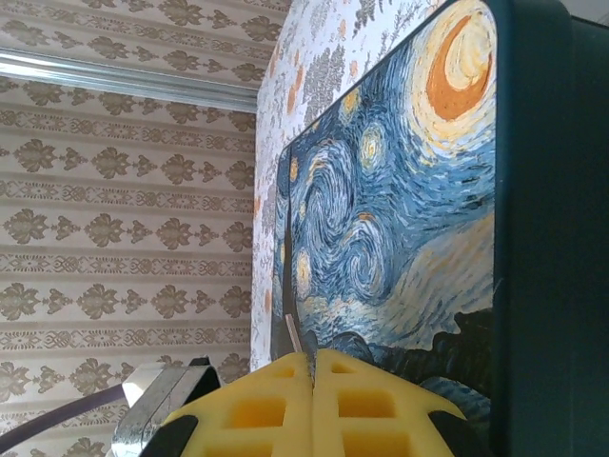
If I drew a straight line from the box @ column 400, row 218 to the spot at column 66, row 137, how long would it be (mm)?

854

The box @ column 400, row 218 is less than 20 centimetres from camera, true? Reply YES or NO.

YES

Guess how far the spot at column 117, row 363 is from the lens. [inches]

28.3

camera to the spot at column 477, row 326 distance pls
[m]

0.071

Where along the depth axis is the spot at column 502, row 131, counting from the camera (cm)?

6.9

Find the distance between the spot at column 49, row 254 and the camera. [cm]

71.2

